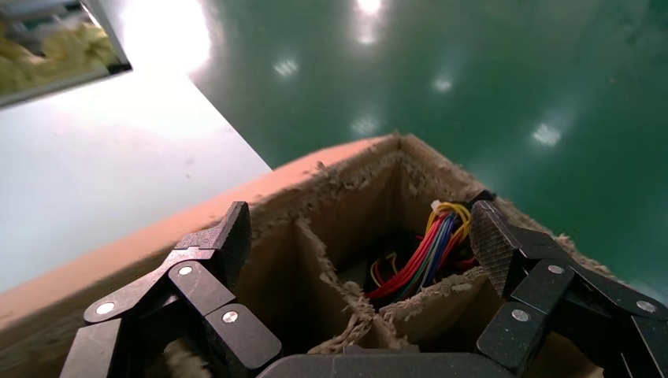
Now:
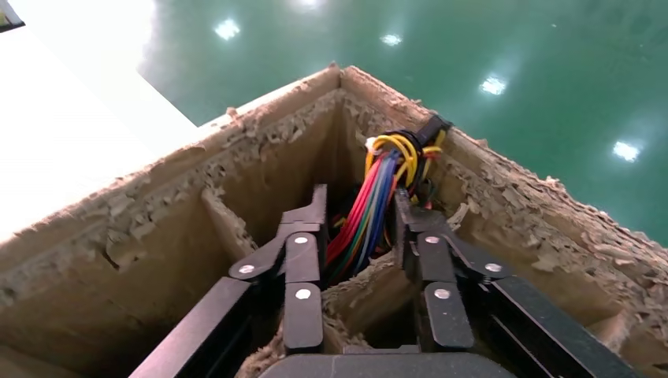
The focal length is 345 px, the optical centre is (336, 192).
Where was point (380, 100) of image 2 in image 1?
[430, 163]
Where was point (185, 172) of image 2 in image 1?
[286, 205]
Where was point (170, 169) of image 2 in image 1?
[277, 203]
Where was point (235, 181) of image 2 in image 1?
[316, 214]
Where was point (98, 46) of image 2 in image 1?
[190, 84]
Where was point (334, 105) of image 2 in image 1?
[394, 163]
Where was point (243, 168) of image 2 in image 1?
[323, 205]
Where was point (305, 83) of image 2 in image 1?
[374, 146]
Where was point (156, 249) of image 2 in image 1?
[257, 258]
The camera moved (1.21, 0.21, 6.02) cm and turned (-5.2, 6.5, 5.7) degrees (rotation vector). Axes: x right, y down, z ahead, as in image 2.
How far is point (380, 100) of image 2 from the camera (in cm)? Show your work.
In image 1: (430, 163)
Lens distortion: small
With the camera's turn undone = (430, 163) rotated by (5.2, -6.5, -5.7) degrees = (385, 125)
Parallax in y = 125 - 100 = 25 px
Pixels from centre = 125 - 192 = -67 px
Depth = (focal length * move down - pixels from centre * move ahead) / parallax = (345 * 0.21 - (-67) * 6.02) / 25 = (72.45 - (-403.34)) / 25 = 475.79 / 25 = 19.0 cm
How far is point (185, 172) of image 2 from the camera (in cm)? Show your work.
In image 1: (286, 205)
Lens distortion: small
With the camera's turn undone = (286, 205) rotated by (5.2, -6.5, -5.7) degrees = (245, 181)
Parallax in x = 245 - 185 = 60 px
Pixels from centre = 245 - 336 = -91 px
Depth = (focal length * move right - pixels from centre * move ahead) / parallax = (345 * 1.21 - (-91) * 6.02) / 60 = (417.45 - (-547.82)) / 60 = 965.27 / 60 = 16.1 cm
